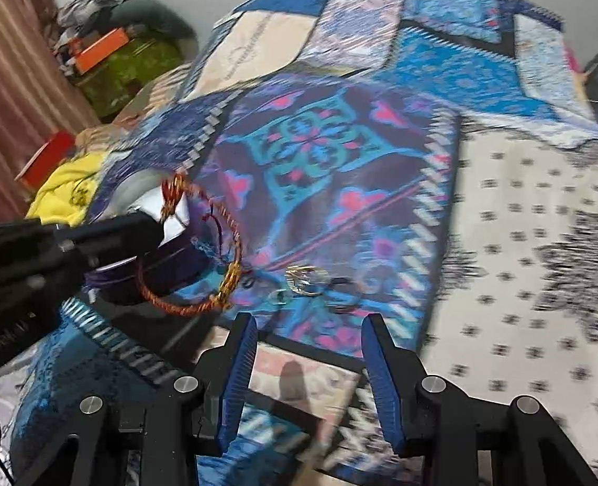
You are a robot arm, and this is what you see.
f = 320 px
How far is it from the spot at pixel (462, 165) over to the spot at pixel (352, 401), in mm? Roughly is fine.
~157 mm
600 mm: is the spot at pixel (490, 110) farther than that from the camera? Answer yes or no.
No
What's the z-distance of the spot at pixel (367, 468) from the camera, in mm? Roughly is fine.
It's about 115 mm away.
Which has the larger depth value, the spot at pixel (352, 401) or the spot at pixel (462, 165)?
The spot at pixel (462, 165) sits farther back.
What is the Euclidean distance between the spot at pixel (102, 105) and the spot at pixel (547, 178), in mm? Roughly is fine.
Approximately 1947 mm.
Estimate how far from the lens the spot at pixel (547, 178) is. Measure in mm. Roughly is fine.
Close to 165 mm.
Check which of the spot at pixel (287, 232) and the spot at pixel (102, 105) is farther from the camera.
The spot at pixel (102, 105) is the more distant one.
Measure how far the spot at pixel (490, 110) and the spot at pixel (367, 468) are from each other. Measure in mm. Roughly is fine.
They're about 398 mm apart.
